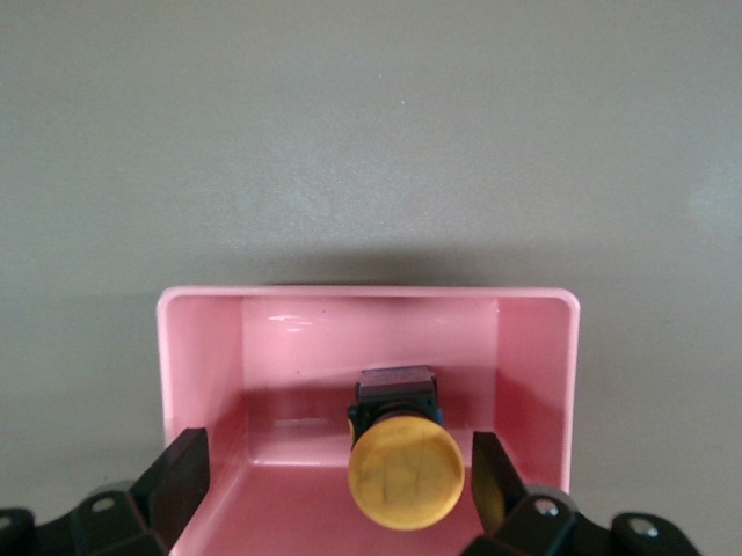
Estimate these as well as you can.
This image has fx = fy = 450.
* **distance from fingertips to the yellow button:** 2.8 cm
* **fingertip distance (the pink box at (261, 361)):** 8.1 cm
